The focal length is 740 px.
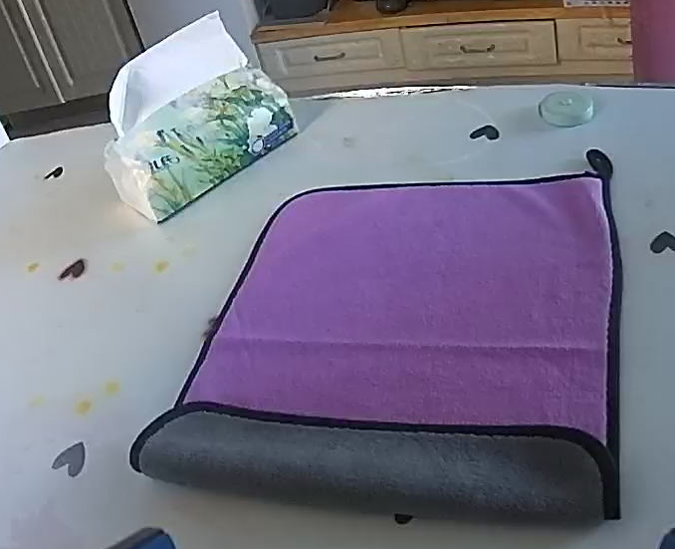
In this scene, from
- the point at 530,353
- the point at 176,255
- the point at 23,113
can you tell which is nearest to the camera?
the point at 530,353

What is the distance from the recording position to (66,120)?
2.85 m

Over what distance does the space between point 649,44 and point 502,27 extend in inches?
19.81

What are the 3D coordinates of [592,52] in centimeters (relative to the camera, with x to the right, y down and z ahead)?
(75.8, -69.2, 209.5)

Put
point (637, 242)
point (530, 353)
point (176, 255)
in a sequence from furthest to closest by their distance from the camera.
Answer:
point (176, 255) → point (637, 242) → point (530, 353)

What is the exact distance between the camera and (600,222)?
1.767ft

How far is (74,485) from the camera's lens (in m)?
0.48

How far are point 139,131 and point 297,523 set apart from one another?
1.352ft

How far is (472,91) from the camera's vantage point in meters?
0.74

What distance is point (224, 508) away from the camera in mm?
434

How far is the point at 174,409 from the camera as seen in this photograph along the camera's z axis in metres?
0.48

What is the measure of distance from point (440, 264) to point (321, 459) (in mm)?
190

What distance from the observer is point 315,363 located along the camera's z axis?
0.50 m

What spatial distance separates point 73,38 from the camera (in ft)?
8.51

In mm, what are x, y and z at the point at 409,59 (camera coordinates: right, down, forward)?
(218, -688, 2289)

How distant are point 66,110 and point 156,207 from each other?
247.7 cm

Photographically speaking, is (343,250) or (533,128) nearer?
(343,250)

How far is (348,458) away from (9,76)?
9.480 feet

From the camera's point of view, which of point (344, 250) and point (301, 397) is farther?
point (344, 250)

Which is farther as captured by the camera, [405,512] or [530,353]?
[530,353]

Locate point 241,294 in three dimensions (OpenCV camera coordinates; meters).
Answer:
(-0.075, 0.015, 0.577)

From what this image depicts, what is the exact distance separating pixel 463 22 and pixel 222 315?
6.030 ft

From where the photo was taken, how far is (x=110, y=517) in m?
0.45
